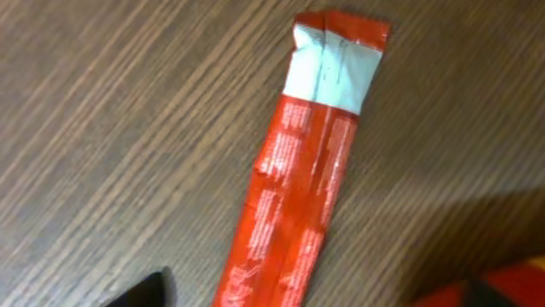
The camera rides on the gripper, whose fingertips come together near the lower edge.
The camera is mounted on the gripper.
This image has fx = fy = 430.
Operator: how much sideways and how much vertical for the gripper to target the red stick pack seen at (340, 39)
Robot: 9 mm right, 39 mm up
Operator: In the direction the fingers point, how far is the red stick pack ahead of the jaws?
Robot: 80 mm
